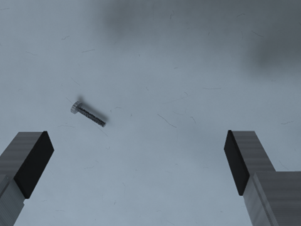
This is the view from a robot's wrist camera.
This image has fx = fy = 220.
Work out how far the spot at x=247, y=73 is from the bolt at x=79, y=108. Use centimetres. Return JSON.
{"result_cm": 14.4}

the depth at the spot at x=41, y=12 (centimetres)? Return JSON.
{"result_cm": 19.4}

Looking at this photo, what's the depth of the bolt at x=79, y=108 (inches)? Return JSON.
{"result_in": 8.1}

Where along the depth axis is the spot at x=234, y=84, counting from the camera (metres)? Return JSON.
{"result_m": 0.166}

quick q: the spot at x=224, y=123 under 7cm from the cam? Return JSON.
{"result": false}

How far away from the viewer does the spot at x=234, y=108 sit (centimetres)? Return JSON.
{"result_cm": 17.1}

